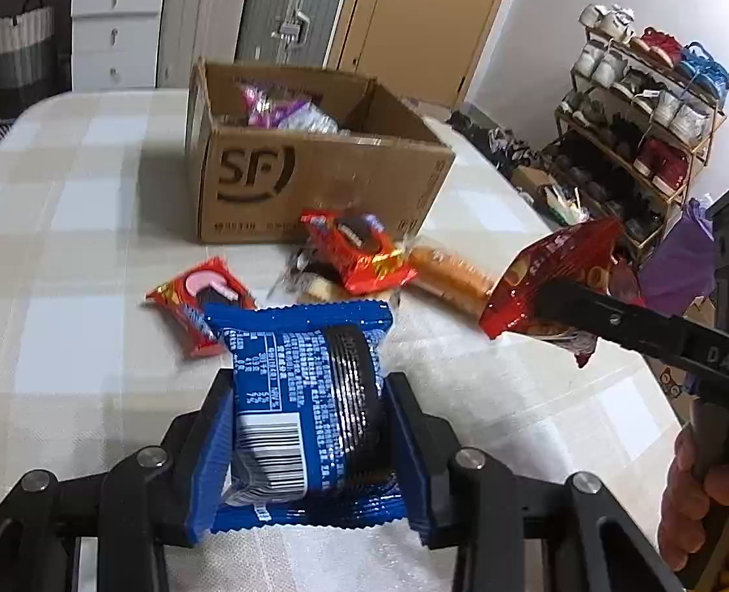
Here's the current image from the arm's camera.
Going straight from the cardboard box located at column 317, row 174 to the checked table located at column 49, row 324 covers 255 mm.
Going straight from the spot at pixel column 360, row 500 to the spot at pixel column 95, row 345 covers 234 mm.
Going straight from the spot at pixel column 416, row 116 to the blue cookie pack located at column 304, row 398 covers 367 mm.
Going straight from the spot at pixel column 186, row 568 to the spot at pixel column 315, row 86 covers 490 mm.
Going straight from the spot at pixel column 112, row 352 to the spot at pixel column 567, row 173 covers 2519 mm.
